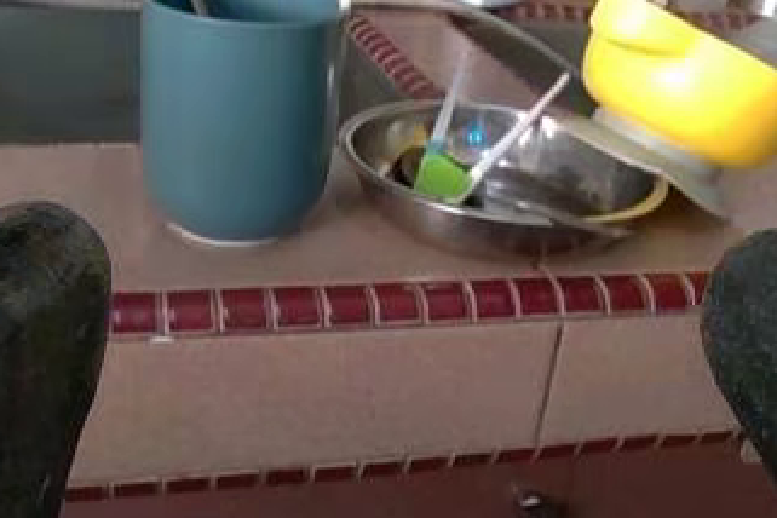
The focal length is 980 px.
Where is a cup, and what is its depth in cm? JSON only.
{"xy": [240, 105], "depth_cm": 35.3}
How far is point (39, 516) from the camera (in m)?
0.083
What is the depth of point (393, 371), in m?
0.370
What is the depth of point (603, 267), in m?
0.400
